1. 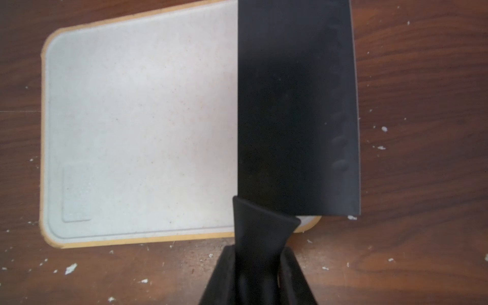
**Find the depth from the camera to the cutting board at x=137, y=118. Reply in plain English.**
The camera is separated from the cutting board at x=137, y=118 by 16.9cm.

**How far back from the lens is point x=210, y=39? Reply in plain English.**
Seen from the camera, point x=210, y=39 lies at a depth of 16.7cm.

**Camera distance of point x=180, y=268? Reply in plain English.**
Point x=180, y=268 appears at a camera distance of 15.4cm.

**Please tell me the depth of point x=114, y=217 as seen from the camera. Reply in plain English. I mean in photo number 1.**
Point x=114, y=217 is at a depth of 16.3cm.

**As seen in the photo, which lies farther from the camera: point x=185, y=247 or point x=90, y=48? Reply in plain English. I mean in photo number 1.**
Of point x=185, y=247 and point x=90, y=48, the one farther from the camera is point x=90, y=48.

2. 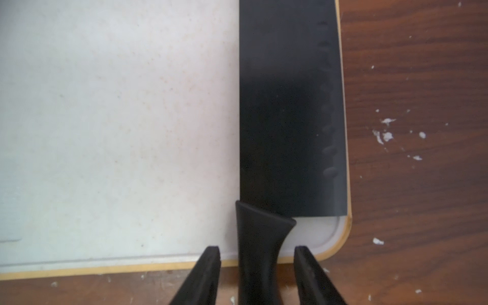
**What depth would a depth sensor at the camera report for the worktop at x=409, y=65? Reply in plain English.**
From where the picture was taken, the worktop at x=409, y=65 is about 12.1cm away.

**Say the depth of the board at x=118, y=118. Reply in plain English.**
The range from the camera to the board at x=118, y=118 is 11.6cm.

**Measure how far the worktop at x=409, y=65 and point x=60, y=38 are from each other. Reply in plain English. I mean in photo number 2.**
Going straight from the worktop at x=409, y=65 to point x=60, y=38 covers 24.4cm.

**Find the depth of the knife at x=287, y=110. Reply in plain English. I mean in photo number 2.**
The depth at the knife at x=287, y=110 is 10.9cm.

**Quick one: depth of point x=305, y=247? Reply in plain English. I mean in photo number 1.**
In camera coordinates, point x=305, y=247 has a depth of 14.5cm.

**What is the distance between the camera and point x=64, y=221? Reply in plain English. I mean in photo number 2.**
From where the picture was taken, point x=64, y=221 is about 11.4cm away.

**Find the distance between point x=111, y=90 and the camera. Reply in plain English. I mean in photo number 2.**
The estimated depth of point x=111, y=90 from the camera is 11.6cm.

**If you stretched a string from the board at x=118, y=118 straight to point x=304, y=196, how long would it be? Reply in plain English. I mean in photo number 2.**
A string stretched from the board at x=118, y=118 to point x=304, y=196 would measure 13.2cm.

